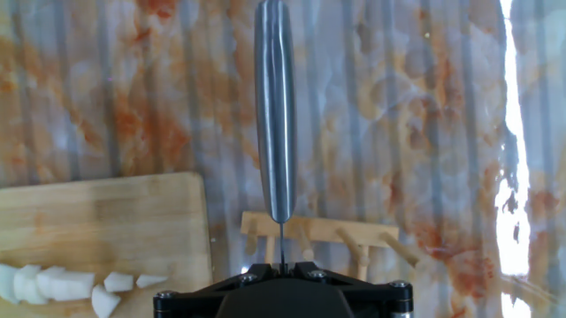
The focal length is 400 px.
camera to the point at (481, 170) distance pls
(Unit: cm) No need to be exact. 42
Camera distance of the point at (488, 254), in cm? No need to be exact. 42
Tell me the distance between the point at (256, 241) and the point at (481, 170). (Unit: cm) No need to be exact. 25
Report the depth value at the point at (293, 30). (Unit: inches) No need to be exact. 16
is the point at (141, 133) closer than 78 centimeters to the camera Yes.
